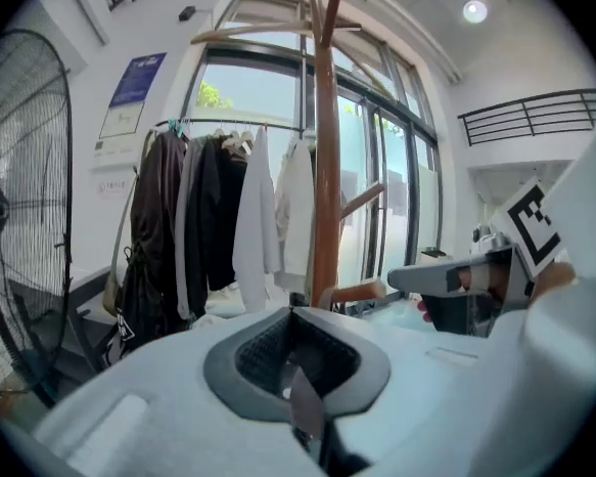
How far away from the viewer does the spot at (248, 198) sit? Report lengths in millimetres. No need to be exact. 503mm
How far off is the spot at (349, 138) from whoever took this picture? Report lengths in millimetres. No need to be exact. 1279mm
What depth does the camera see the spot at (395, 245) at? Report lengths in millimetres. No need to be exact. 1664mm
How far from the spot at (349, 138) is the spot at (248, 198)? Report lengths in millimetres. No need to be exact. 1301mm
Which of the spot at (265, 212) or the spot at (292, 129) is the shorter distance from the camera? the spot at (265, 212)
